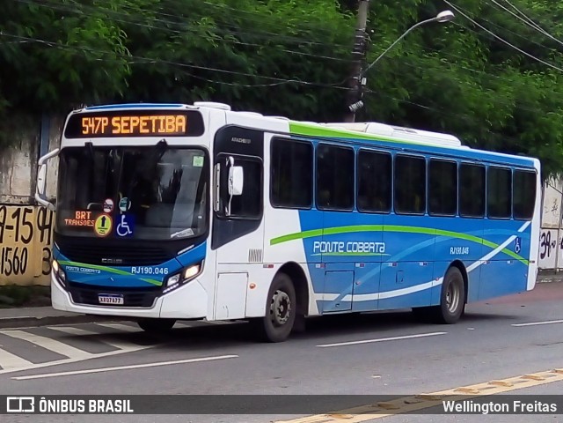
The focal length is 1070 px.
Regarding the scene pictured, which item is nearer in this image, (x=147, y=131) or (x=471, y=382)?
(x=471, y=382)

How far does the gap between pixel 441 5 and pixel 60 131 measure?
48.1 feet

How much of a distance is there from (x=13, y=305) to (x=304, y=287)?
20.8ft

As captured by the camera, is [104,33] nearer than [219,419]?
No

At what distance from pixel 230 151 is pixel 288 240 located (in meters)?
1.82

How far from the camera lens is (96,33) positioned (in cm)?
1953

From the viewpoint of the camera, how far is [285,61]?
24.2 m

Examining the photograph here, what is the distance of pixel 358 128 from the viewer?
59.0 ft

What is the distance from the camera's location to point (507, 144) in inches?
1266

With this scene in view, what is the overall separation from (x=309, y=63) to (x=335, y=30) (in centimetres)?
140

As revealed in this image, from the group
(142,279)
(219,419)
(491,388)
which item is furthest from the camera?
(142,279)

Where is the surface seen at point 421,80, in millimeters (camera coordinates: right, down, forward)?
(3689, -3435, 28172)

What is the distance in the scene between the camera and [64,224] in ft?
48.6

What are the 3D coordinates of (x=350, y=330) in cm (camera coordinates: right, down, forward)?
(118, 204, 1836)

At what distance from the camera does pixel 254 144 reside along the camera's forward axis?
1502 centimetres

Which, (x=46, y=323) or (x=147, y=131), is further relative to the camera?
(x=46, y=323)

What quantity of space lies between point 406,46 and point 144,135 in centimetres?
1583

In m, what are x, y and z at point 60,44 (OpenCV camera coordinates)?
(-3.96, -2.99, 19.19)

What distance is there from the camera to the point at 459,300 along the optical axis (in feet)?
66.9

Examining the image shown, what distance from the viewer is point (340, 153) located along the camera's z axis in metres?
16.8

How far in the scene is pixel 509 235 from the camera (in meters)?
21.7

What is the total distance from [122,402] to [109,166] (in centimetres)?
510

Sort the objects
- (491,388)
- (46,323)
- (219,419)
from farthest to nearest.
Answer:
1. (46,323)
2. (491,388)
3. (219,419)
